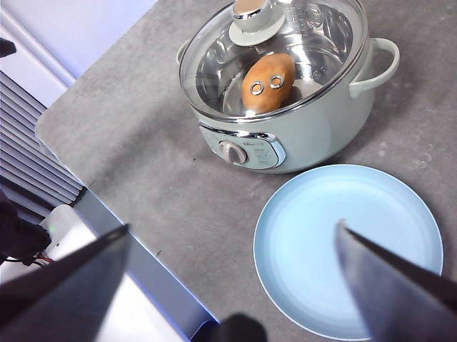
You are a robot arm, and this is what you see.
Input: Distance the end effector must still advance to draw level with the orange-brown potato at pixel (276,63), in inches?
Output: approximately 13.1 in
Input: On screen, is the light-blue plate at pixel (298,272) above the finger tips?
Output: no
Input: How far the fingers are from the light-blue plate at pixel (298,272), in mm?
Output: approximately 276 mm
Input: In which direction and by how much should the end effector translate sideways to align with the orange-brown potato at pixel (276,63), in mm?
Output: 57 mm right
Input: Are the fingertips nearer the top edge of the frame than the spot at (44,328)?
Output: yes
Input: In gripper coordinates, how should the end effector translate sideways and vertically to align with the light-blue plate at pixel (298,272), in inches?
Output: 3.0 in right / 7.0 in down
